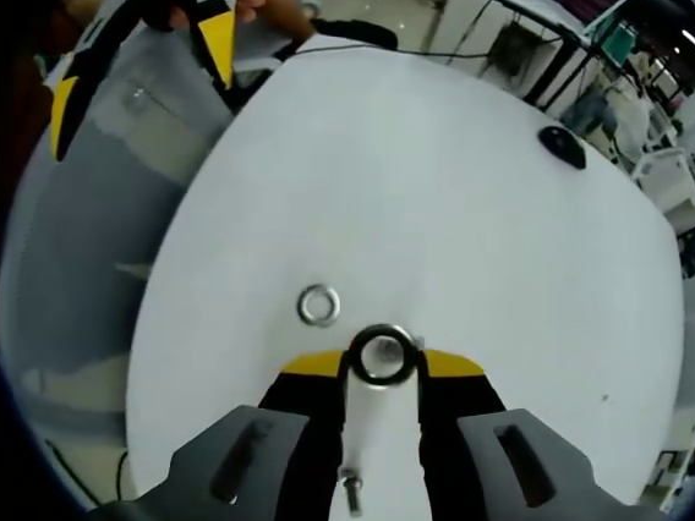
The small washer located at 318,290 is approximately 3.5 centimetres in width.
